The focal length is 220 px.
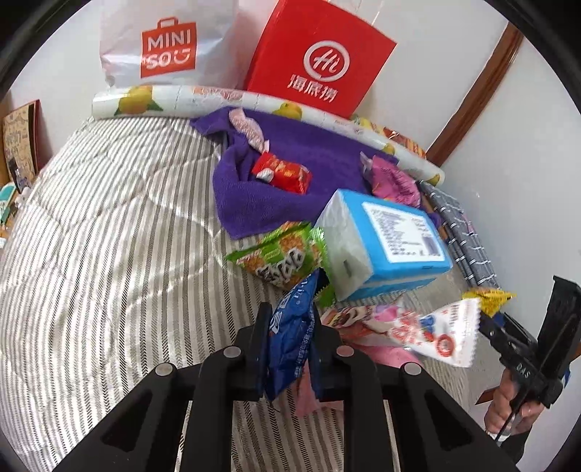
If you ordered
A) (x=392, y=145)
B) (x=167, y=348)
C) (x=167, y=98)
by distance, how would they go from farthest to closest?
(x=392, y=145) → (x=167, y=98) → (x=167, y=348)

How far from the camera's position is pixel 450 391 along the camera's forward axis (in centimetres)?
18.0

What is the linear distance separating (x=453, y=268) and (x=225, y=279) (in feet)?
1.317

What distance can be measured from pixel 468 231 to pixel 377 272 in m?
0.506

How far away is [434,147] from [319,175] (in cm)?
66.5

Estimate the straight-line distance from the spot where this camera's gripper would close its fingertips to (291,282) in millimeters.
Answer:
38

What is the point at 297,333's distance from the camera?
0.089m

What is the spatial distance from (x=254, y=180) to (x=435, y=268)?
0.221m

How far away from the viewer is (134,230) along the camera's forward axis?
15.8 cm

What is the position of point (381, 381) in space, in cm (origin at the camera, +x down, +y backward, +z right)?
(4.5, -6.3, 3.3)

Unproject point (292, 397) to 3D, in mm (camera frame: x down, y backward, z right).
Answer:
(103, -134, 4)

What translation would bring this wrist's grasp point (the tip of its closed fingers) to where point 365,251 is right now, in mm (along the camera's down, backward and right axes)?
(-36, -33, 61)

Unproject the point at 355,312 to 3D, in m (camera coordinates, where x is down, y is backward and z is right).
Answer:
(0.042, -0.145, 0.047)

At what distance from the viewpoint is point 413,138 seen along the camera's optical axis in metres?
0.605

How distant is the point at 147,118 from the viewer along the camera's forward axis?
25.1 centimetres

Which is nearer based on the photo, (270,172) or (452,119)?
(270,172)

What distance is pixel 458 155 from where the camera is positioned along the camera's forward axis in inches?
22.61

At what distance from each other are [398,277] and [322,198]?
10.5 centimetres

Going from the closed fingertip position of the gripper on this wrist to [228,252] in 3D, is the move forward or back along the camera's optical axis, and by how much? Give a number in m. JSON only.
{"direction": "forward", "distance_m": 0.052}

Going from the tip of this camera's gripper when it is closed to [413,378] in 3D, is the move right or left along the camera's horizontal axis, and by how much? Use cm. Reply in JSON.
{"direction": "right", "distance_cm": 4.3}

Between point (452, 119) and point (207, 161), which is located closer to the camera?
point (207, 161)

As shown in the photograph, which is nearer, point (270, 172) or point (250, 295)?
point (250, 295)

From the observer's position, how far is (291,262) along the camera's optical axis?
0.157 m

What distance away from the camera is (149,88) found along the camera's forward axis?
8.37 inches

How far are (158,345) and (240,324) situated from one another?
0.201 feet

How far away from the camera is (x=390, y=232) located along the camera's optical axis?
0.612ft

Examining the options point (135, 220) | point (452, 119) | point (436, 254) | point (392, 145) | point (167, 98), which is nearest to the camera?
point (135, 220)
